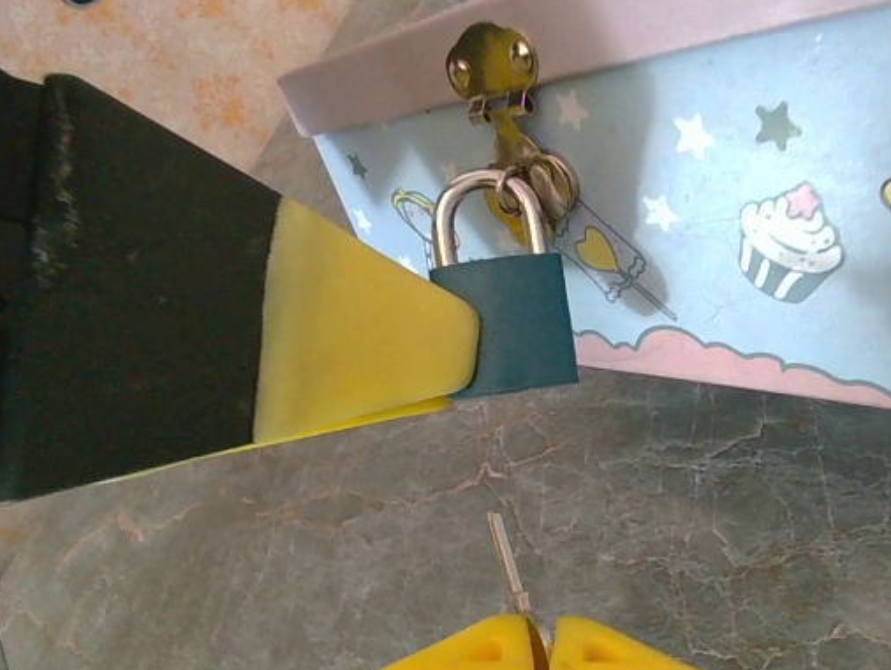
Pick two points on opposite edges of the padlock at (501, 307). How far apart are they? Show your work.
Actual size: about 4.3 cm
Endpoints: (479, 169), (515, 390)
Apparent size = sqrt((515 - 479)^2 + (390 - 169)^2) = 224 px
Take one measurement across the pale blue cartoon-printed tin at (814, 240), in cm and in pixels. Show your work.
Actual size: about 6.2 cm
Endpoints: (814, 20), (814, 395)
Apparent size = 395 - 20 = 375 px
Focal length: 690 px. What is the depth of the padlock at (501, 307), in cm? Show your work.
Distance = focal length * actual size / apparent size = 690 * 4.3 / 224 = 13.2 cm
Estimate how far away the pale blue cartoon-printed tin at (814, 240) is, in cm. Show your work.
Distance = focal length * actual size / apparent size = 690 * 6.2 / 375 = 11.4 cm
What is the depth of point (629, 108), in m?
0.116
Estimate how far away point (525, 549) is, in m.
0.228
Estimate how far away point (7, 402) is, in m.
0.087
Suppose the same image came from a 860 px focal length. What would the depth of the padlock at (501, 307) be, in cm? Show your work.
Distance = focal length * actual size / apparent size = 860 * 4.3 / 224 = 16.5 cm
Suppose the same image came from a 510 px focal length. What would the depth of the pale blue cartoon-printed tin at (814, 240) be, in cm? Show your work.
Distance = focal length * actual size / apparent size = 510 * 6.2 / 375 = 8.4 cm
